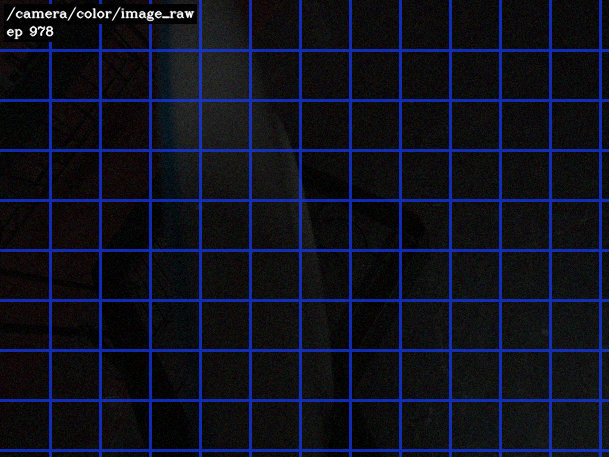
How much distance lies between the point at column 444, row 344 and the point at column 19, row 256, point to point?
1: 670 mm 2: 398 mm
1: 670 mm
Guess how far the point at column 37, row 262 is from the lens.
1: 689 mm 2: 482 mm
2: 482 mm
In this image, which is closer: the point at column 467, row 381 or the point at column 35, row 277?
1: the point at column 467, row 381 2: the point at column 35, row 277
1: the point at column 467, row 381
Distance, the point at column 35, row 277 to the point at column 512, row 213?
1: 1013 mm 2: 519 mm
2: 519 mm
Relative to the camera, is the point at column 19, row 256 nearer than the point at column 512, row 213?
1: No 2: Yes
1: No
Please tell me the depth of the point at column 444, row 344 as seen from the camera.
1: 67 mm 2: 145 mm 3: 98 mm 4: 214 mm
4: 214 mm
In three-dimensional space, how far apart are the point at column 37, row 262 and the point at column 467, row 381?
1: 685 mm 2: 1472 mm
1: 685 mm
